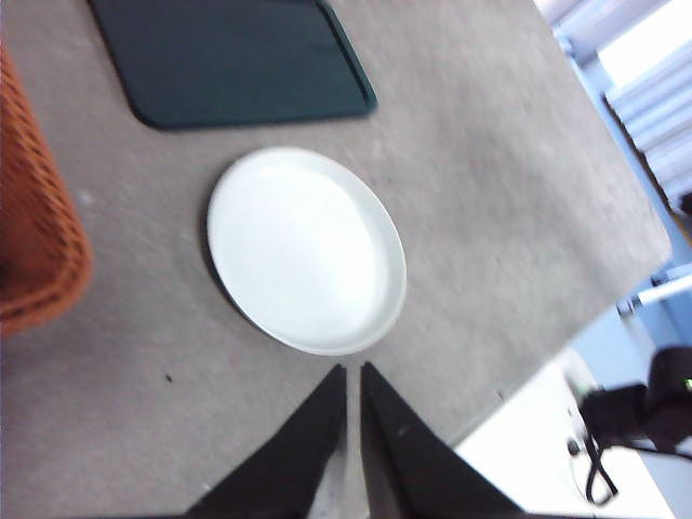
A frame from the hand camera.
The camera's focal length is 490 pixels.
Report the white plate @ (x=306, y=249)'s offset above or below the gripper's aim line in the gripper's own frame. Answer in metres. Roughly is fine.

down: 0.07

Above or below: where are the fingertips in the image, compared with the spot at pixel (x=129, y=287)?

below

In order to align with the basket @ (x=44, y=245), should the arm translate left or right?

left

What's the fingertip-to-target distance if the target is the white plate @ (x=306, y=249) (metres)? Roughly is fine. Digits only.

0.30

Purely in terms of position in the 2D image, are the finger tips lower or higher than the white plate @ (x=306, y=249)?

lower

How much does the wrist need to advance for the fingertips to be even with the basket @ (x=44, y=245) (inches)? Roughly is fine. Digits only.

6

